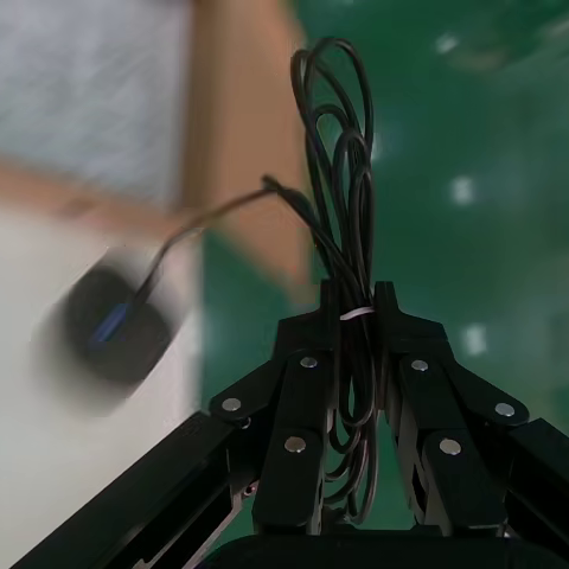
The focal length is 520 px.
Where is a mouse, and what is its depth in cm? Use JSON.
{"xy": [116, 328], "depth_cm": 37.5}
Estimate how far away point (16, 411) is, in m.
0.328
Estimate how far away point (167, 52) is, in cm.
43.7
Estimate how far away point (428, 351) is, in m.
0.118
